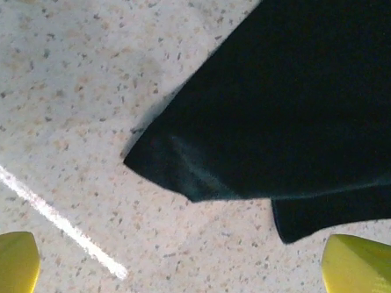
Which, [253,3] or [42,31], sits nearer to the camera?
[42,31]

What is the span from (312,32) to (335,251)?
11.7 centimetres

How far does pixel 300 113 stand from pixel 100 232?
0.119 metres

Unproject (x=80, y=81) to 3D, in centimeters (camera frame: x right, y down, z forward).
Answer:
(-4.8, -2.7, 13.9)

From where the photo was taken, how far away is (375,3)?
17.7 centimetres

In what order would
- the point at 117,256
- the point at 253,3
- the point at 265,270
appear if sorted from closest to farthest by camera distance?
the point at 253,3 < the point at 117,256 < the point at 265,270

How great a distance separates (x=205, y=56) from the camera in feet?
0.509

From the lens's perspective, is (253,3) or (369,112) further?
(369,112)

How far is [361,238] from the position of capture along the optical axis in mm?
89

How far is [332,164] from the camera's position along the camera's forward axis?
196 millimetres

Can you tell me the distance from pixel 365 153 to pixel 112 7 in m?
0.163

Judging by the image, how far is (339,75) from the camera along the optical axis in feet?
0.605

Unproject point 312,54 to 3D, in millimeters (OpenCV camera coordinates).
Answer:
(59, -47, 174)

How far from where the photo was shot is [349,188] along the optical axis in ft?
0.681

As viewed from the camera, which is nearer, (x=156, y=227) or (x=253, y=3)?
(x=253, y=3)

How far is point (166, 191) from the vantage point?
0.175m

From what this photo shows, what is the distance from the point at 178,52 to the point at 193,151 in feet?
0.152

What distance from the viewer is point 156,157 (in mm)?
162

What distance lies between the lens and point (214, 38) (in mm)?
154

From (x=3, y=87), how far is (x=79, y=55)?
0.032 metres

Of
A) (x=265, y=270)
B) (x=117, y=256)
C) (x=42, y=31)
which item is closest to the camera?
(x=42, y=31)

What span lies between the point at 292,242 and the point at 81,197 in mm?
136

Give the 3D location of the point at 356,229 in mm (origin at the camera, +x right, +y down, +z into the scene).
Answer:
(111, 57, 245)
